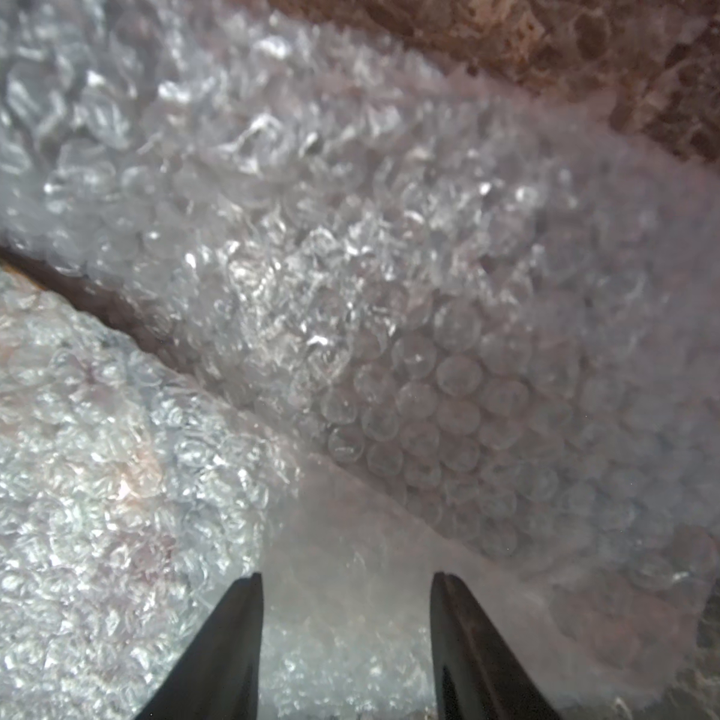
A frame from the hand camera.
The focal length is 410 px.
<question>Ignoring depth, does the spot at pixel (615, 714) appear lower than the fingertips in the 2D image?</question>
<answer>yes</answer>
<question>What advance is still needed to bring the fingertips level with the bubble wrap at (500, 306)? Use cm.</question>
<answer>4.7</answer>
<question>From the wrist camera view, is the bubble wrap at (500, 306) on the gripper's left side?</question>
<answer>no</answer>
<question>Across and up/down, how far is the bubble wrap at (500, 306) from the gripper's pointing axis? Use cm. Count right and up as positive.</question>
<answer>(4.4, 5.2)</answer>
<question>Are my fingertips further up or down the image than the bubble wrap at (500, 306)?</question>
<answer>down</answer>
